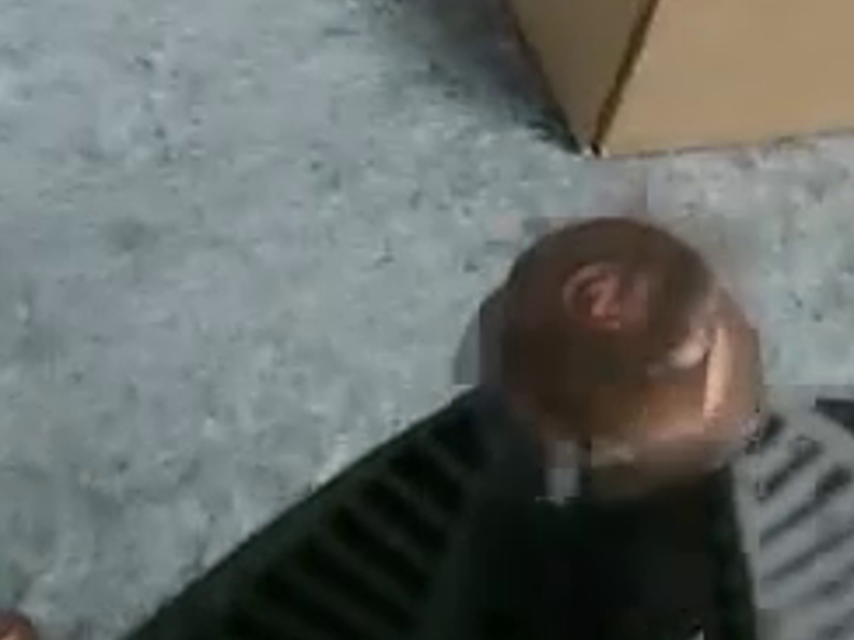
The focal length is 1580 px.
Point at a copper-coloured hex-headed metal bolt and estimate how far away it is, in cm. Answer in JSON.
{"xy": [614, 344], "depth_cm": 10.3}
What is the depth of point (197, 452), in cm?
24.6
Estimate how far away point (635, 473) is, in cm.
10.6
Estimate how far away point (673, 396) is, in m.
0.104
